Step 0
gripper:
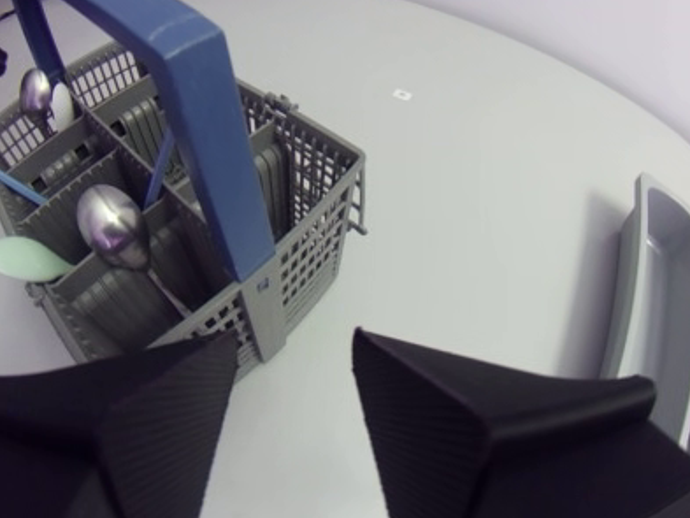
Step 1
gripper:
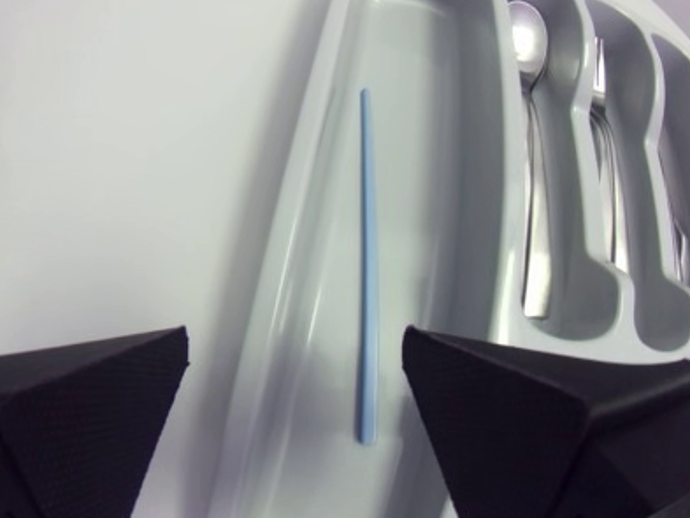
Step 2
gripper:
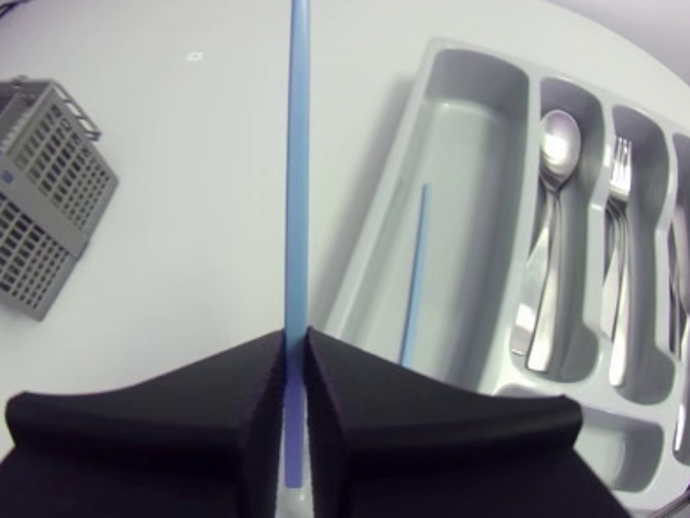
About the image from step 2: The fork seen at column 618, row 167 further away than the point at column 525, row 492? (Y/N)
Y
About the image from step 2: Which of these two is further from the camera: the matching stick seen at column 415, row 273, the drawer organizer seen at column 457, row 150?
drawer organizer
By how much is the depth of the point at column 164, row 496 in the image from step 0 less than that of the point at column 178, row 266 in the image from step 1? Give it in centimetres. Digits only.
10.4
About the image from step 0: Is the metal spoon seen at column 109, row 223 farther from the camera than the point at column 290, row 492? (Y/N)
N
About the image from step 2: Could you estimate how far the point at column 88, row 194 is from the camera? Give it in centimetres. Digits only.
26.1
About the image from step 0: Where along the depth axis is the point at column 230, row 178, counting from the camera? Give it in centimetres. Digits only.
10.6
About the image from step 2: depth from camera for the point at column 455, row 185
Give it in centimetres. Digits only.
28.3
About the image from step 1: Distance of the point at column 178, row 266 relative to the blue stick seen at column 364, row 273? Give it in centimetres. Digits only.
8.6
